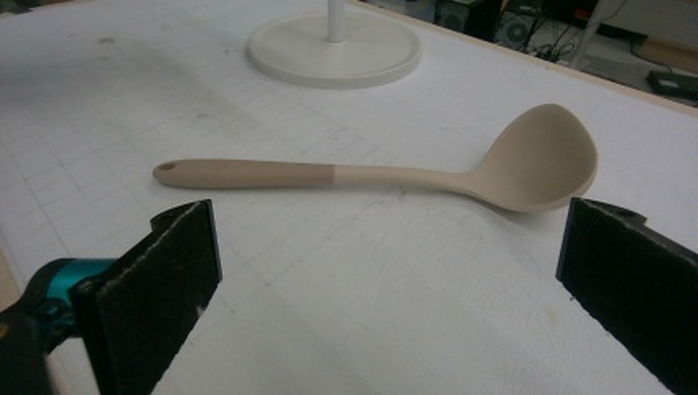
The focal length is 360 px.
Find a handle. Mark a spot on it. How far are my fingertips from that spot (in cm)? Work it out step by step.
Where the fingertips would meet: at (376, 217), depth ≈ 11.2 cm
Handle: at (190, 173), depth ≈ 24.8 cm
Ahead = object depth − fingertip depth = 24.8 − 11.2 = 13.6 cm
Right of the fingertips ≈ -11.9 cm
Down from the fingertips ≈ -2.3 cm
Distance = √(ahead² + right² + down²) = √(13.6² + (-11.9)² + (-2.3)²) = 18.2 cm
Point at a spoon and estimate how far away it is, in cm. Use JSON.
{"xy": [537, 168], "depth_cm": 24.1}
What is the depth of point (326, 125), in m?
0.318
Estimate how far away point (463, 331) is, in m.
0.184
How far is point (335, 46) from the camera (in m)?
0.416
